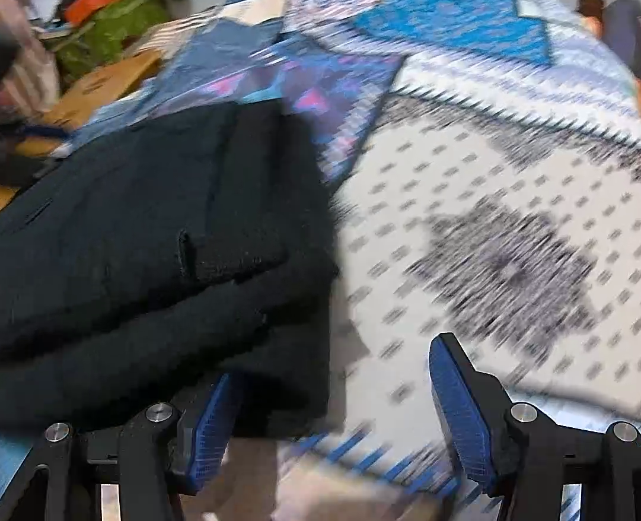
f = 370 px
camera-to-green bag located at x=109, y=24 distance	1080 millimeters.
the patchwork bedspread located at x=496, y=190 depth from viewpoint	208 millimeters.
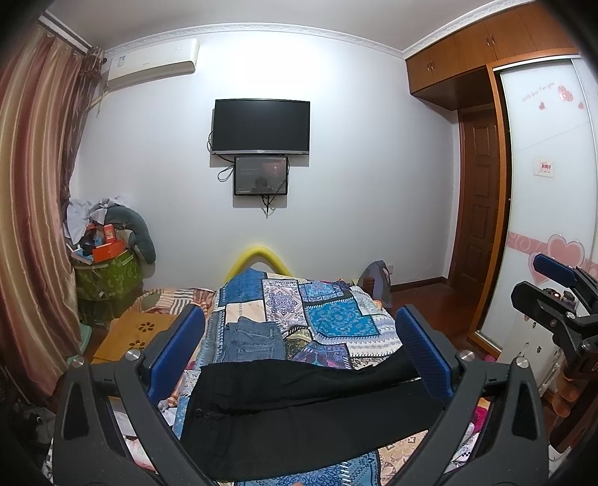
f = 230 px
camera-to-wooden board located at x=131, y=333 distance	689 millimeters.
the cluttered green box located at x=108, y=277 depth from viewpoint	1120 millimeters.
